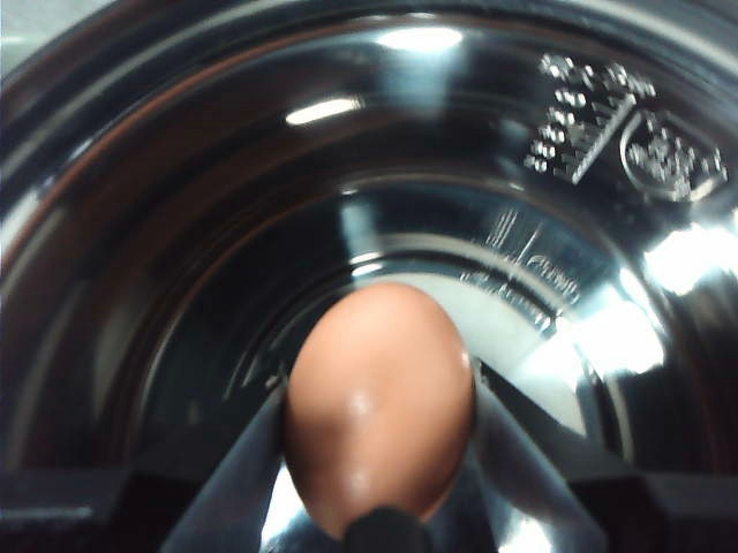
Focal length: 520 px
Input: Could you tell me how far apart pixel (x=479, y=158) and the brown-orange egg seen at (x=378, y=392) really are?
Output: 9.5 cm
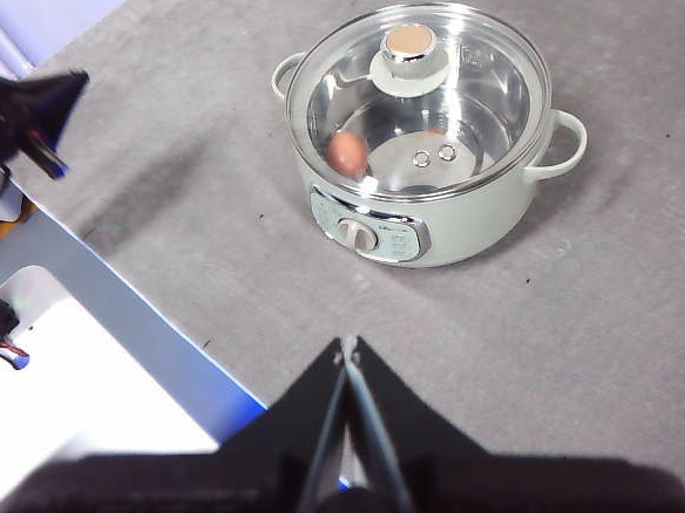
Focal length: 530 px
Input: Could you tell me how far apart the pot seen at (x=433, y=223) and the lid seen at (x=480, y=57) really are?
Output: 18.7 cm
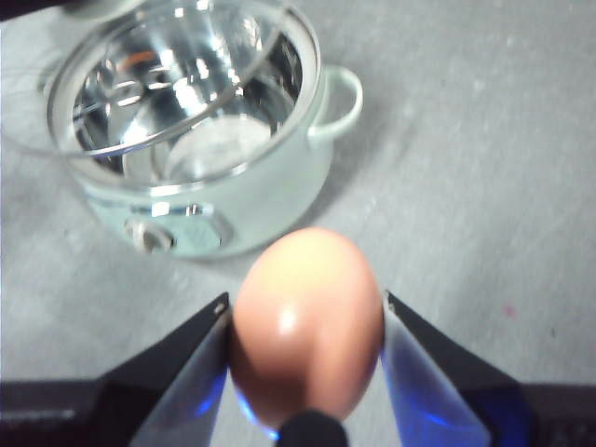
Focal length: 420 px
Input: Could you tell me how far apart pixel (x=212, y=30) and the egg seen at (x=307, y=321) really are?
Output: 39.3 cm
